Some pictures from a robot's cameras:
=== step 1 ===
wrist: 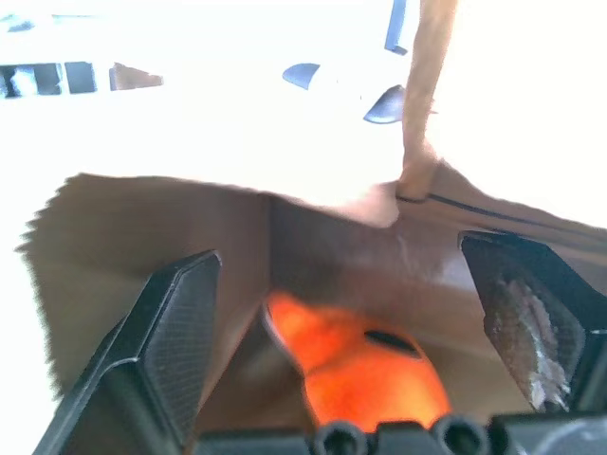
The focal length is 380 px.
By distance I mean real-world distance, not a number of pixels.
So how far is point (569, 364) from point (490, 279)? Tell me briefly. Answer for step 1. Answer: Close to 25 mm.
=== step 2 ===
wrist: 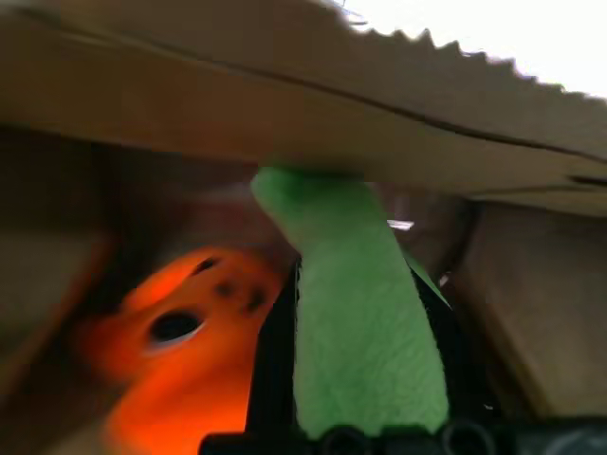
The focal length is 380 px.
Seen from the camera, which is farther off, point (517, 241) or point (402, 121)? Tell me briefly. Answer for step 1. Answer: Point (517, 241), I'd say.
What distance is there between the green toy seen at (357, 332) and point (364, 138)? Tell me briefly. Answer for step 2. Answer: roughly 34 mm
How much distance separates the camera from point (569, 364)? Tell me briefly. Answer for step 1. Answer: 65 mm, roughly.
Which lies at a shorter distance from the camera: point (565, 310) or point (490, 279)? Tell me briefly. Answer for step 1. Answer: Closer: point (565, 310)
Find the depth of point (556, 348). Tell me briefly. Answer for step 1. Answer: Point (556, 348) sits about 67 mm away.
